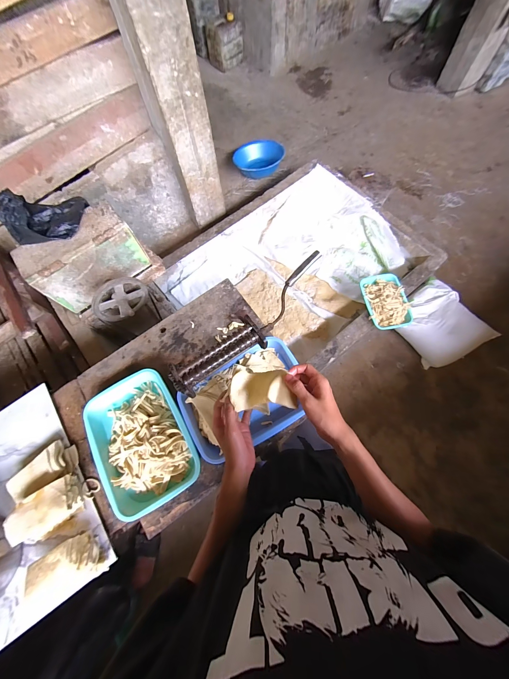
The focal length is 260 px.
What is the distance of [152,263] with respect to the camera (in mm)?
1033

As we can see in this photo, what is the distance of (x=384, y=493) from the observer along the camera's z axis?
0.38 meters

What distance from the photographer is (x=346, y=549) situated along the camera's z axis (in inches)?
12.29

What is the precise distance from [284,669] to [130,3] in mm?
1688

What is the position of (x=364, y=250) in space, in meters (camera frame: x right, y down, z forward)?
(0.747, -0.607, 1.741)

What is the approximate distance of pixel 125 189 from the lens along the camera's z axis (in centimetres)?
148.0

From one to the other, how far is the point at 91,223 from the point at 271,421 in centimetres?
82.9

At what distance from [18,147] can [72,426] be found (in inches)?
51.72

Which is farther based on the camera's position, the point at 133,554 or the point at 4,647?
the point at 133,554

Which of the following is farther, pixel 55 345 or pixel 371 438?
pixel 371 438

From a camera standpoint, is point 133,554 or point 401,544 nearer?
point 401,544

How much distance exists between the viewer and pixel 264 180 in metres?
2.04

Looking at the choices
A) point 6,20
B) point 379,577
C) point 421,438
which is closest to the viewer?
point 379,577

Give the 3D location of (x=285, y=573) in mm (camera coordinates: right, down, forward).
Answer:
(32, 247, 270)

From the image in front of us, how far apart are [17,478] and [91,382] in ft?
0.84

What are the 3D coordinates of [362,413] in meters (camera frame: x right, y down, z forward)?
(0.643, 0.441, 1.524)

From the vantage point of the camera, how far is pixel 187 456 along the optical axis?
62.7cm

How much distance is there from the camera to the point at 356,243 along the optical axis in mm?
1760

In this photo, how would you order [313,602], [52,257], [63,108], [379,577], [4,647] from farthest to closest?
[63,108] > [52,257] > [4,647] > [379,577] > [313,602]

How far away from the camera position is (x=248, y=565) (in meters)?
0.32

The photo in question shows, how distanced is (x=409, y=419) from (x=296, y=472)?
121.8 centimetres

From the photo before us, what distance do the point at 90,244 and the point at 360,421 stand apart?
5.171ft

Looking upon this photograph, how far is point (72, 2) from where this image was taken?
97.5 cm
